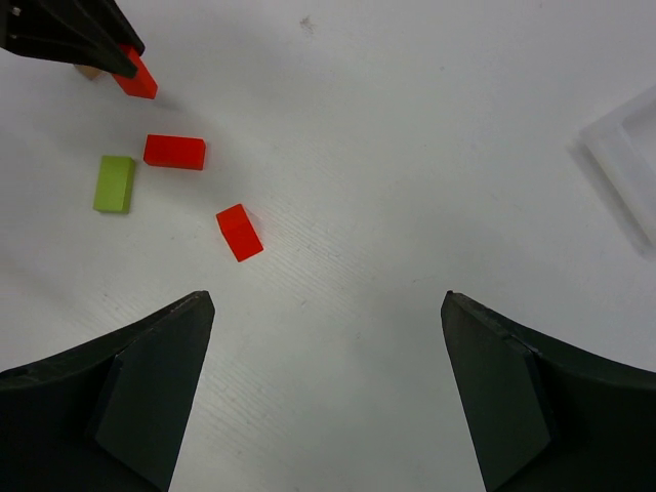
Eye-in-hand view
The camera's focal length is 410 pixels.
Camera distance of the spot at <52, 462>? 67 mm
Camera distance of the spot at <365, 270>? 353 mm
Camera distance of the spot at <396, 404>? 333 mm
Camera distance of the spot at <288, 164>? 368 mm
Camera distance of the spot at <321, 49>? 391 mm
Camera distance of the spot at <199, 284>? 346 mm
